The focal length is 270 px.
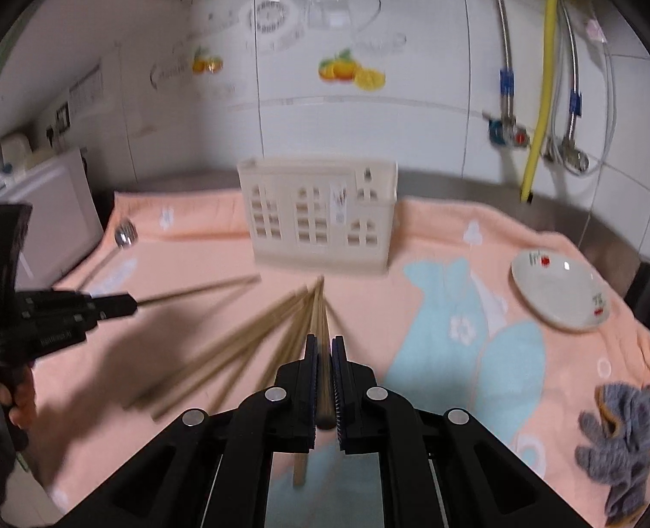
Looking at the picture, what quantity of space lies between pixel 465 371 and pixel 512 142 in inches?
11.77

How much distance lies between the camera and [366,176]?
329 millimetres

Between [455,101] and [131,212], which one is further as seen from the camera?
[131,212]

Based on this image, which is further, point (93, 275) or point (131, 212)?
point (131, 212)

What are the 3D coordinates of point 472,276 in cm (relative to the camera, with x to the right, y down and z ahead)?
(21.4, 1.6, 34.1)

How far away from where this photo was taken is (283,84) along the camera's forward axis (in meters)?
0.34

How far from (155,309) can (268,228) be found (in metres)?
0.19

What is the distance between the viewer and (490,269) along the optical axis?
1.148 feet

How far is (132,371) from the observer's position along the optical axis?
210mm

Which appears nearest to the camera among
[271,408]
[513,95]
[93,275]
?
[271,408]

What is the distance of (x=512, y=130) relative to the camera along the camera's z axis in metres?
0.26

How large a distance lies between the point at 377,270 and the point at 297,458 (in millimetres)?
246

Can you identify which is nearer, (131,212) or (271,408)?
(271,408)

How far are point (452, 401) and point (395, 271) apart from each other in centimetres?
19.9

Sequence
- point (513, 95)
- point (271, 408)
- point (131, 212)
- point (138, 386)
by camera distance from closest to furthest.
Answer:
point (271, 408) < point (138, 386) < point (513, 95) < point (131, 212)

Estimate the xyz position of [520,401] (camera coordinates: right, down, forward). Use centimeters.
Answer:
(18.4, 12.5, 17.2)

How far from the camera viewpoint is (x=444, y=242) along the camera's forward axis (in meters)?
0.40

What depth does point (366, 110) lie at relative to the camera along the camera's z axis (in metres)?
0.35

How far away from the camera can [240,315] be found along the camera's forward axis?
288 millimetres

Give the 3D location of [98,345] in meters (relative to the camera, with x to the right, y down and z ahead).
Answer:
(-0.288, 0.100, 0.232)

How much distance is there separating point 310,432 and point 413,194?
0.38 metres

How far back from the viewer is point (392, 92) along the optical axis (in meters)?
0.32

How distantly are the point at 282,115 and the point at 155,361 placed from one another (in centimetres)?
38.6
